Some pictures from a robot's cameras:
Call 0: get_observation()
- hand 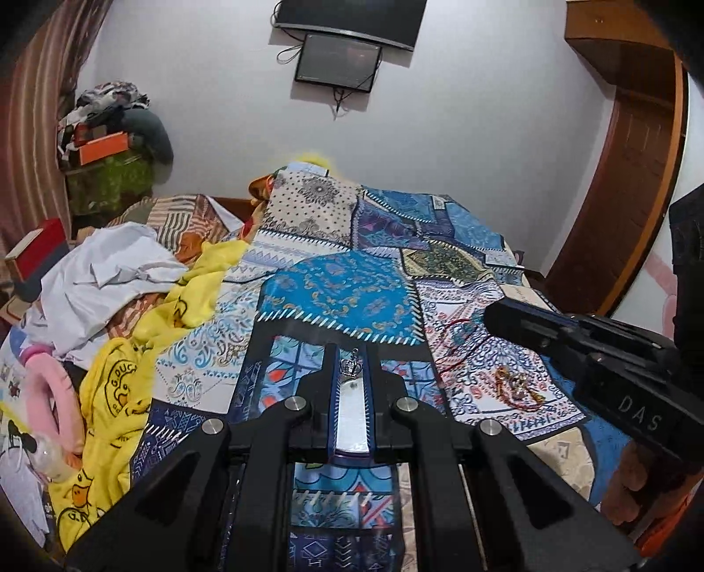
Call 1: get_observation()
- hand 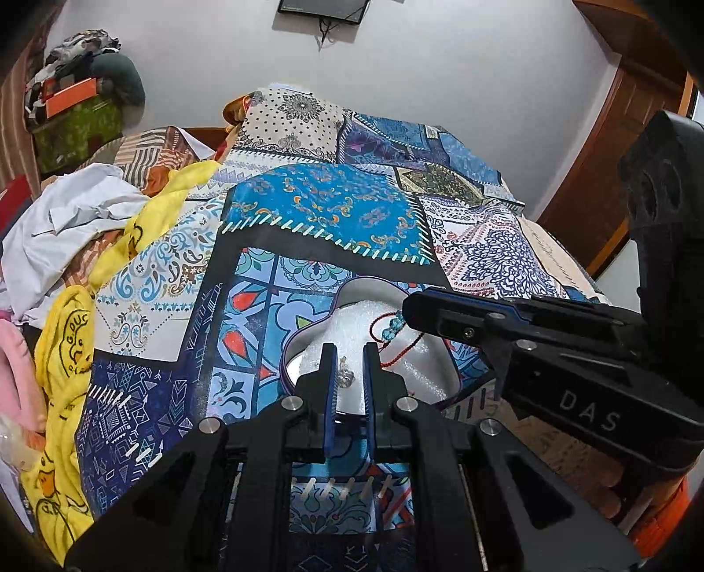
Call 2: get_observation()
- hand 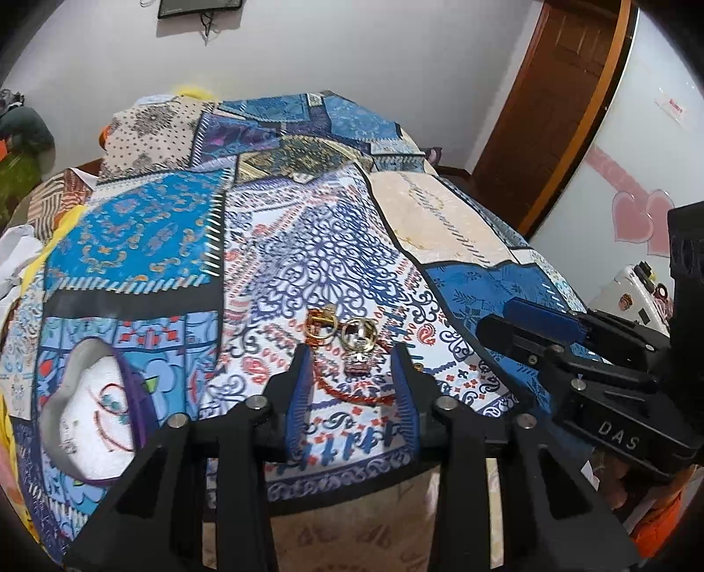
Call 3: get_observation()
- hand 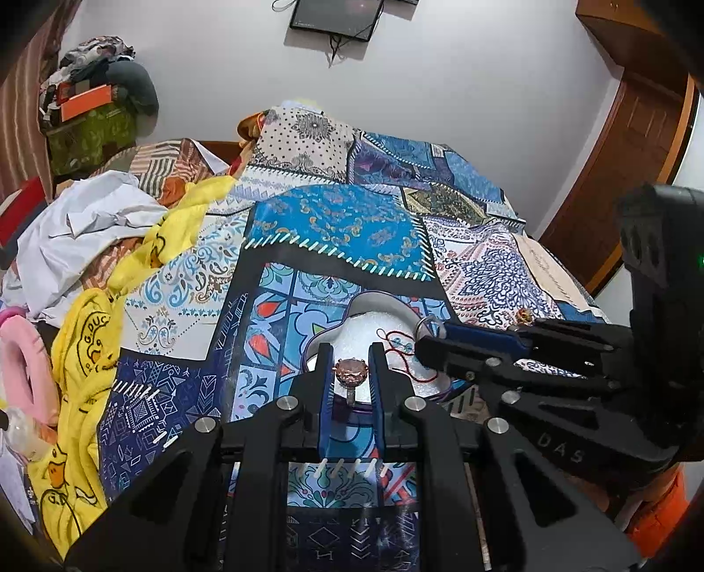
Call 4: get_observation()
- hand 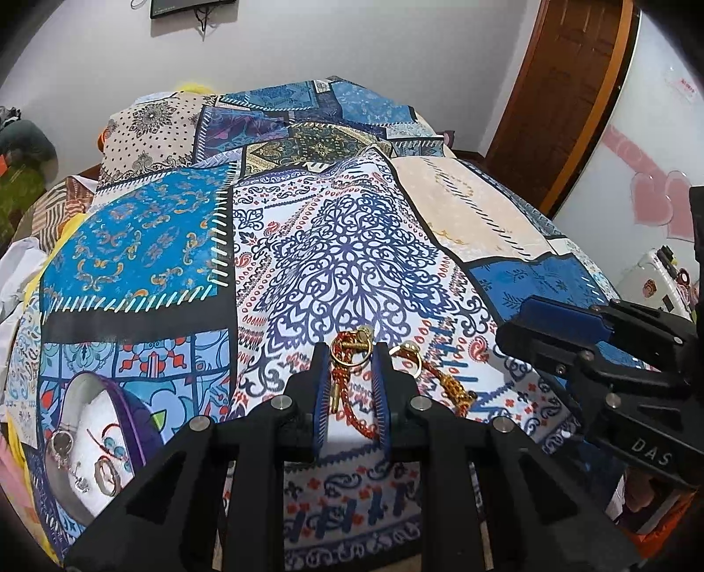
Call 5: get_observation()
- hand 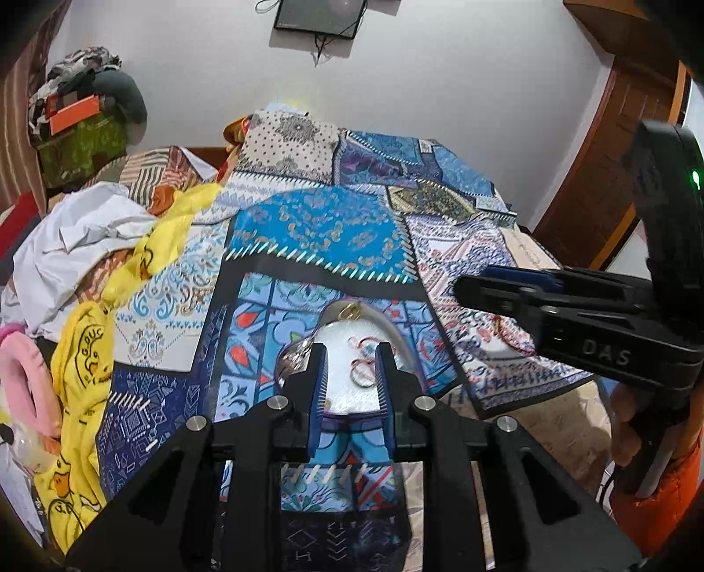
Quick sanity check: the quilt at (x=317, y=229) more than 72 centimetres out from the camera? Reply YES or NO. NO
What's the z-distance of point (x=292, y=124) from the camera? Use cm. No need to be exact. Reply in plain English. Somewhere near 55 centimetres.
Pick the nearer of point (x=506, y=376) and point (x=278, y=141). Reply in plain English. That's point (x=506, y=376).
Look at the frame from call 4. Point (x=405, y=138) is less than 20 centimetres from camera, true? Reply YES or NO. NO
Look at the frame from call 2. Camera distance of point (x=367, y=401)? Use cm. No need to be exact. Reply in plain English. 13 centimetres or so.
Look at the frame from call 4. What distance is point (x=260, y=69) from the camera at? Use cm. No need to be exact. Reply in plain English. Approximately 95 centimetres.
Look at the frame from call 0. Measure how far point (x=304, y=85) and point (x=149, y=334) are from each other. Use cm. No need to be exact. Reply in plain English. Somewhere around 137 centimetres.
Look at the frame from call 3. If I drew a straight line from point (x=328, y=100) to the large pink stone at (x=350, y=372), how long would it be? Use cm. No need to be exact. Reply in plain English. Roughly 148 centimetres.
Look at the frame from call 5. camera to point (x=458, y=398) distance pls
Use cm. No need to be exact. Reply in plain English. Point (x=458, y=398) sits about 17 centimetres away.
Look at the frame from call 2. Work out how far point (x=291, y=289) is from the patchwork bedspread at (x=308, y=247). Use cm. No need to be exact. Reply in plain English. roughly 4 centimetres
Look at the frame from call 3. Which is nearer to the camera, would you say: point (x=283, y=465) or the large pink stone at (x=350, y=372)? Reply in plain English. point (x=283, y=465)
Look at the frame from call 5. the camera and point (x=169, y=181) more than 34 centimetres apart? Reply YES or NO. YES
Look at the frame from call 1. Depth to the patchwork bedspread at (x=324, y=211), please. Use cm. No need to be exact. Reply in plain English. It's about 28 centimetres away.
